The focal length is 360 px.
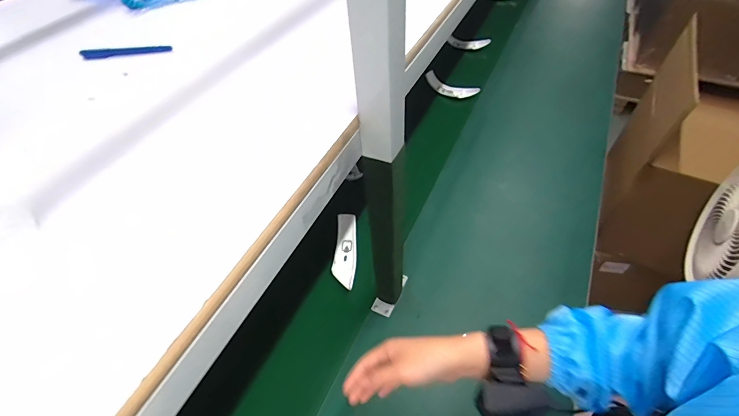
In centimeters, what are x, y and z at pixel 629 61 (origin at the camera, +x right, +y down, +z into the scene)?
(150.8, -84.7, 209.7)

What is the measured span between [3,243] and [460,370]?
1.479ft

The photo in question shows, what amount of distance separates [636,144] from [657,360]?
98.2 centimetres

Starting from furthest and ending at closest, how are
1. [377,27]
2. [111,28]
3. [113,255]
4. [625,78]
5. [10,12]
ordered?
[625,78] > [10,12] > [111,28] > [113,255] > [377,27]

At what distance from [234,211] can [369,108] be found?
0.204 meters

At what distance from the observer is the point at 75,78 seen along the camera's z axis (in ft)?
1.708

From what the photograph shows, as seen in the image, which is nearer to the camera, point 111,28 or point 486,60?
point 111,28

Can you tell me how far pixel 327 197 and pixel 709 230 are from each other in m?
0.724

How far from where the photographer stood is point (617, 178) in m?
1.148

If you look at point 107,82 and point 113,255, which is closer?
point 113,255

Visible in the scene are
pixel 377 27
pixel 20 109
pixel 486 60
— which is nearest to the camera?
pixel 377 27

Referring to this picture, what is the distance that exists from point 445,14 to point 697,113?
0.966 meters

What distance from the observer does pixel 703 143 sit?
1106 mm

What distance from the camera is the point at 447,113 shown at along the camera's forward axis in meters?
1.235

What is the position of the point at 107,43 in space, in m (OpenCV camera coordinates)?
(-0.414, -0.260, 0.572)

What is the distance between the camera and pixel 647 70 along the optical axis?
2.048m

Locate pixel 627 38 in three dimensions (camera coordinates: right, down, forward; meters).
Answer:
(1.437, -0.941, 2.012)

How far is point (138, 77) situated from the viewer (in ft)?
1.696

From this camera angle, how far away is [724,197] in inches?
27.05

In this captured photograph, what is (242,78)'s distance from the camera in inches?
19.02

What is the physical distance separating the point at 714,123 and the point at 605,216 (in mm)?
380

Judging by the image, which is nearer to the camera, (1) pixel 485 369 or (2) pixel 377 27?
(2) pixel 377 27

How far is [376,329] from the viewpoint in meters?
0.746
